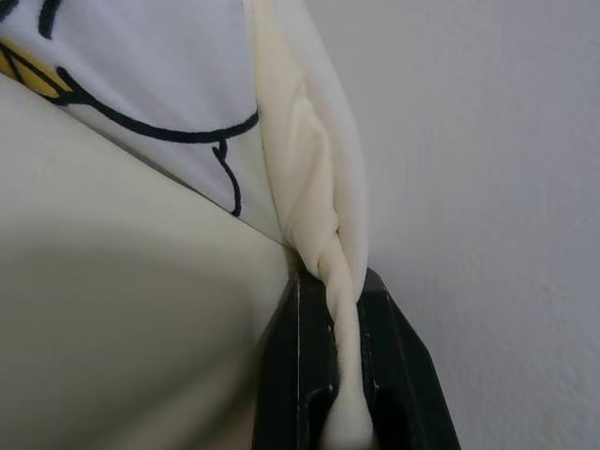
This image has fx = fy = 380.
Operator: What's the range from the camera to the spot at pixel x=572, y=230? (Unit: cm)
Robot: approx. 8.9 centimeters
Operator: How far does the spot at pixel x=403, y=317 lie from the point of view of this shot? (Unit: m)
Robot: approx. 0.071 meters
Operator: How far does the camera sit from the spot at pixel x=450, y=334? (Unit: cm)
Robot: approx. 9.9 centimeters
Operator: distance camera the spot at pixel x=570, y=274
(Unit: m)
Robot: approx. 0.089 meters
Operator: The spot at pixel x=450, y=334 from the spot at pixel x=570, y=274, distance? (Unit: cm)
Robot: approx. 3.1 centimeters
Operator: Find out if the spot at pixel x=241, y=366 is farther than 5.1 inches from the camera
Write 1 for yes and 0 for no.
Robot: 0
